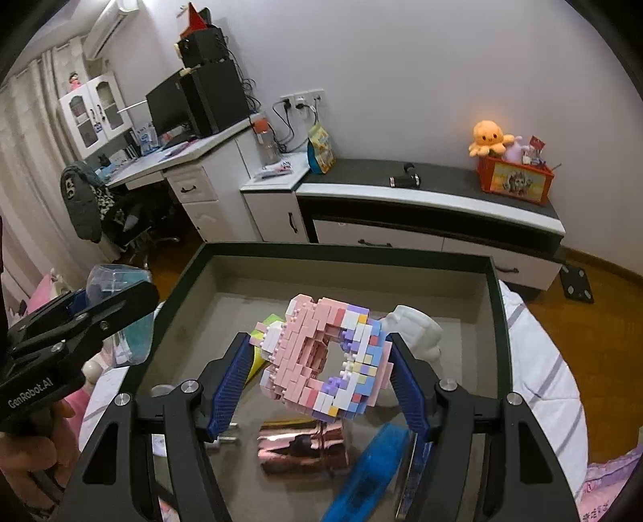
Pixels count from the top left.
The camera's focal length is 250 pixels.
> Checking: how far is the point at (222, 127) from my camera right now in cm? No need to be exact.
About 98 centimeters.
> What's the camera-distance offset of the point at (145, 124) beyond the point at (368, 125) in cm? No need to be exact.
I'd say 41 centimeters.
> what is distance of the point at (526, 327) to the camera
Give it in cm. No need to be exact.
It's roughly 16 centimeters from the lens.
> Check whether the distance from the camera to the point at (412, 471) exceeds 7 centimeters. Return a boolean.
True
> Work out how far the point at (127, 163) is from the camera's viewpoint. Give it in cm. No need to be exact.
156 centimeters or so.
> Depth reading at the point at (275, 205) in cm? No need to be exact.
About 113 centimeters.
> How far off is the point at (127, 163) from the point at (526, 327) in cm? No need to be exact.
About 256 centimeters.
